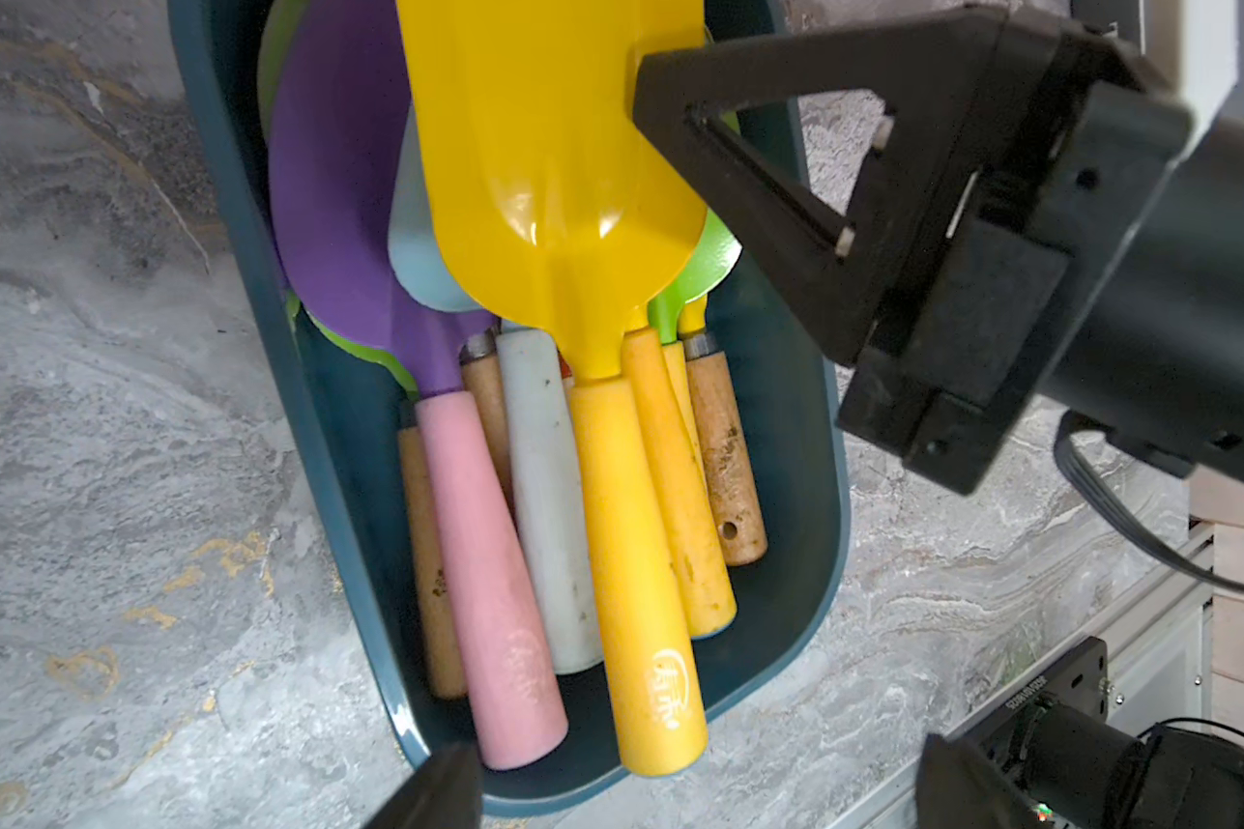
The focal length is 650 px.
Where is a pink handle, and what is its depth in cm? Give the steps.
Position in the image: (519, 718)
Edge pixels: (448, 587), (527, 571)
Span in pixels = sqrt((527 - 448)^2 + (587 - 571)^2) = 81 px
True span ≈ 2.2 cm
Distance from the camera = focal length * true span / span in pixels = 650 * 2.2 / 81 = 17.7 cm
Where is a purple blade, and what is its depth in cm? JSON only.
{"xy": [339, 110], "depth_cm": 16.5}
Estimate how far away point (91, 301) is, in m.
0.173
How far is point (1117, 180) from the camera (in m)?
0.094
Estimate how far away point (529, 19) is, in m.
0.138
